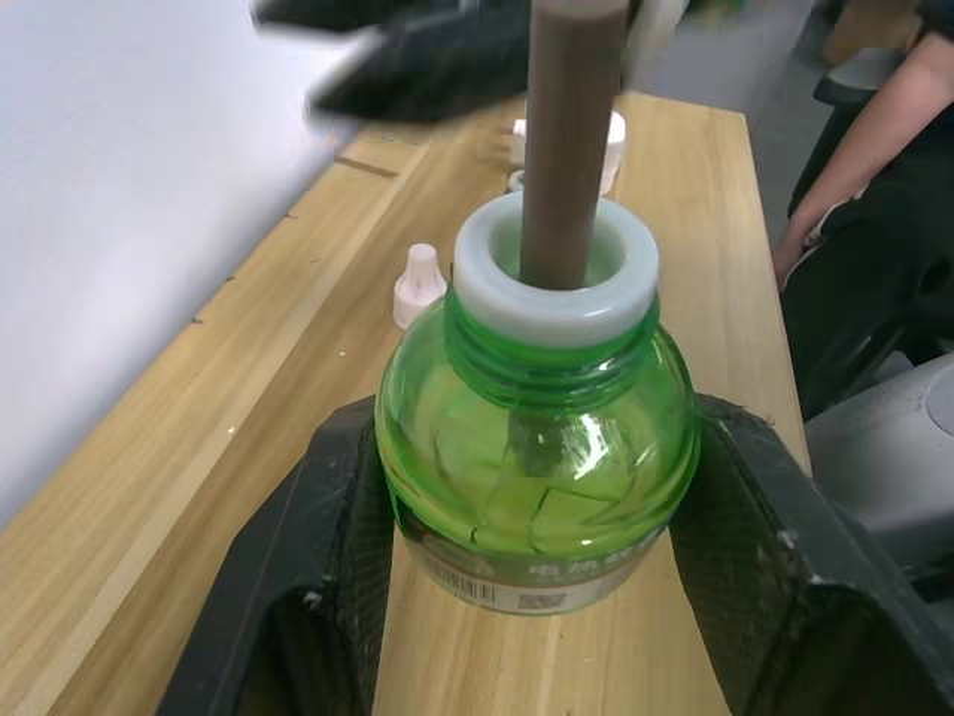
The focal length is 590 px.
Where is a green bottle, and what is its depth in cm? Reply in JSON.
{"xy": [538, 421], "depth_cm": 6.5}
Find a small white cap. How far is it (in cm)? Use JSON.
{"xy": [422, 284], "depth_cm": 27.4}
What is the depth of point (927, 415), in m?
0.28
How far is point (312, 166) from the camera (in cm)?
38.3
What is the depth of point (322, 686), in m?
0.06
